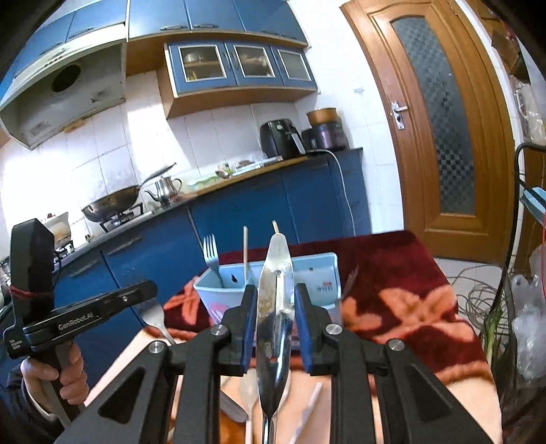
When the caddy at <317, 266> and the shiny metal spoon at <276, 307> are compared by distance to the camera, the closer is the shiny metal spoon.
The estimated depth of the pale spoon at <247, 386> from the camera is 8.2 inches.
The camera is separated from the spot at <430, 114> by 31.0 inches.
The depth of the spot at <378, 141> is 47.7 inches.
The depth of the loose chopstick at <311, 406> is 6.5 inches.
